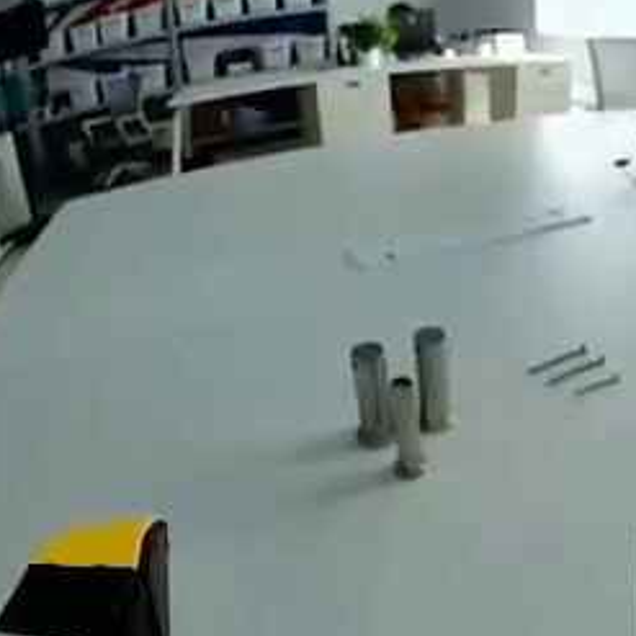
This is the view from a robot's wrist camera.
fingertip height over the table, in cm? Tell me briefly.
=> The drop is 12.8 cm.
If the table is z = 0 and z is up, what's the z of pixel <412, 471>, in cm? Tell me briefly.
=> It's 0.0 cm up.
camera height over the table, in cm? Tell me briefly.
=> The camera is at 23.3 cm.
